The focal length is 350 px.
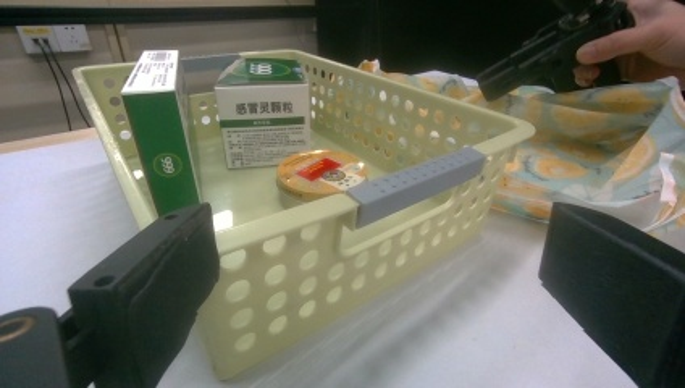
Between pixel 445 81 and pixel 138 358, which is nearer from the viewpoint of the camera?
pixel 138 358

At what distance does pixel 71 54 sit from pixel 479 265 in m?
1.515

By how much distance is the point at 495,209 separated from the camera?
0.279m

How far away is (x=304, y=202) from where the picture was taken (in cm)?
24.8

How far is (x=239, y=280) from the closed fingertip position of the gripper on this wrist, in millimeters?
53

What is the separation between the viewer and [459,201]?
7.78 inches

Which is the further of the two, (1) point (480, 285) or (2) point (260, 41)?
(2) point (260, 41)

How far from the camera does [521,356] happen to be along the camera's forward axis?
17.1 cm

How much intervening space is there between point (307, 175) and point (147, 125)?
4.33 inches

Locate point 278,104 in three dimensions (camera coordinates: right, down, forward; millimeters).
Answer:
(-54, -75, 293)

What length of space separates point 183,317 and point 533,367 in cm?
16.5

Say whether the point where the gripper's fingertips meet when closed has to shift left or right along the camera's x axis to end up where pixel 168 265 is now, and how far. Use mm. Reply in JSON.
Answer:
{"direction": "left", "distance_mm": 44}

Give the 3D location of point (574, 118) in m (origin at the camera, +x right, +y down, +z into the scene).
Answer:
(0.231, -0.075, 0.348)

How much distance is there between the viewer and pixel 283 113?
298 mm

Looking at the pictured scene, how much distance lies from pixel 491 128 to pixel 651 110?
20.1 cm

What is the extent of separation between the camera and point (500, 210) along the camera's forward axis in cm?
27.8

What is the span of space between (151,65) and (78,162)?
0.136m

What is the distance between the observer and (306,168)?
0.272m

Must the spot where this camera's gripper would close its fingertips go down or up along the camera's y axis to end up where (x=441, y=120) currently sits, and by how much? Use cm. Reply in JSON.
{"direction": "up", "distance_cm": 6.1}

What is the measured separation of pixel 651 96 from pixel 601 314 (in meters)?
0.340

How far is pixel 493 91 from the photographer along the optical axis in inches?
15.14

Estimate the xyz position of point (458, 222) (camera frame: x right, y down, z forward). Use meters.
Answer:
(0.070, 0.017, 0.212)

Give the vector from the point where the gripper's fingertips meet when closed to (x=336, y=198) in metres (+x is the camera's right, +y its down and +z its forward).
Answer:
(-0.012, -0.006, 0.015)

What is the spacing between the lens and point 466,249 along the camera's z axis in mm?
237

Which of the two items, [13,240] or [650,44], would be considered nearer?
[13,240]

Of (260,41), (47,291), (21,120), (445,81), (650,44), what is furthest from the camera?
(260,41)

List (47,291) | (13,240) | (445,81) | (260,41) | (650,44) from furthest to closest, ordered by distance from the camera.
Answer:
1. (260,41)
2. (445,81)
3. (650,44)
4. (13,240)
5. (47,291)
